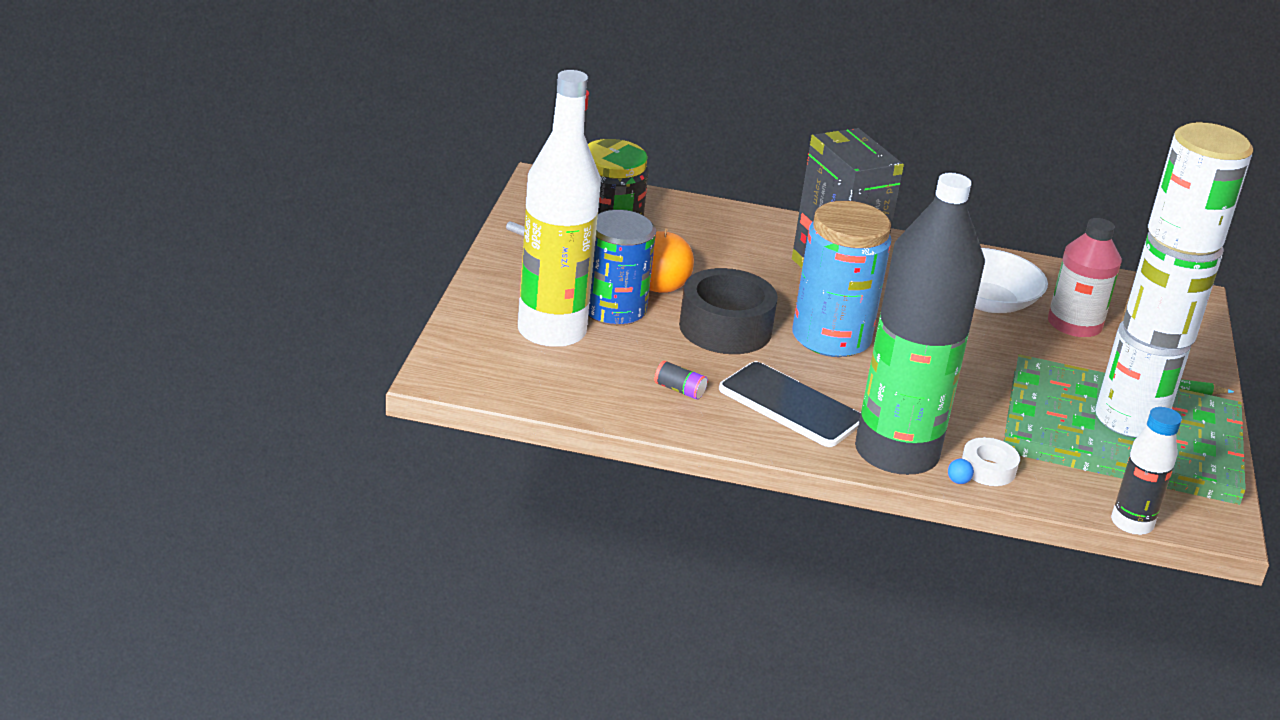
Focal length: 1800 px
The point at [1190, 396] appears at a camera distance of 1.95 m.
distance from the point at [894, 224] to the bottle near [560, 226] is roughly 1.84 m
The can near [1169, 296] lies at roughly 1.78 m from the camera.
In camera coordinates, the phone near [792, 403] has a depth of 1.89 m.
